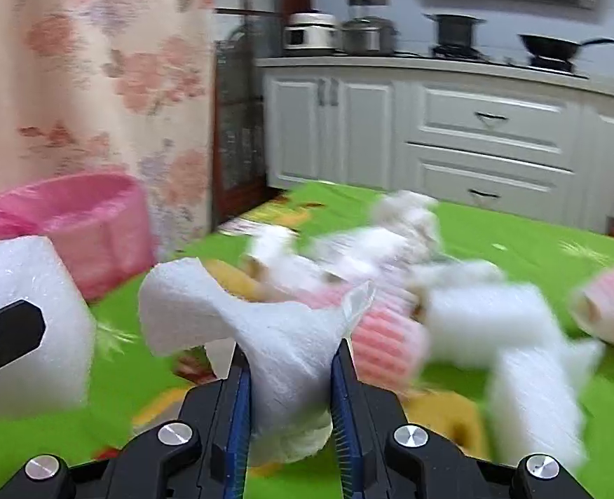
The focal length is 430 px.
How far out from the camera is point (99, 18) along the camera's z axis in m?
0.569

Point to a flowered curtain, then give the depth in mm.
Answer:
(19,17), 465 mm

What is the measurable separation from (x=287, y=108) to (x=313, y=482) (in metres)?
2.035

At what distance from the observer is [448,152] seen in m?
1.717

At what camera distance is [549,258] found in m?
0.421

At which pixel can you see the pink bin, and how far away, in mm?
[61,227], 330 mm

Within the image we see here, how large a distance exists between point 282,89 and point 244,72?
0.360m

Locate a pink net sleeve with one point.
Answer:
[387, 339]

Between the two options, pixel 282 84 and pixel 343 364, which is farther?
pixel 282 84

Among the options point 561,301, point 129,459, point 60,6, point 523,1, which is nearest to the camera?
point 129,459

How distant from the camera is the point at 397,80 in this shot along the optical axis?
171.8 cm

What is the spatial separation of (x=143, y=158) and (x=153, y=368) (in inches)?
20.98

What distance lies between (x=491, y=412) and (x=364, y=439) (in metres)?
0.169

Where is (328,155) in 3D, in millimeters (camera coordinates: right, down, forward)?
(104, -452, 2044)

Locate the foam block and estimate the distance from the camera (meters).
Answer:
(37,378), 0.140 meters

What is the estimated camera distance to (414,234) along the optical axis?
35.6 cm

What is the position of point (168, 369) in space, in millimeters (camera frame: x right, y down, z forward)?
(-99, 87, 293)

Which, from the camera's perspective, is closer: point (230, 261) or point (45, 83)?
point (230, 261)

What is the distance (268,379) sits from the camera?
4.29 inches

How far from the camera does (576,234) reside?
1.550 feet

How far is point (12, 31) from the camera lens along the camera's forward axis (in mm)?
467
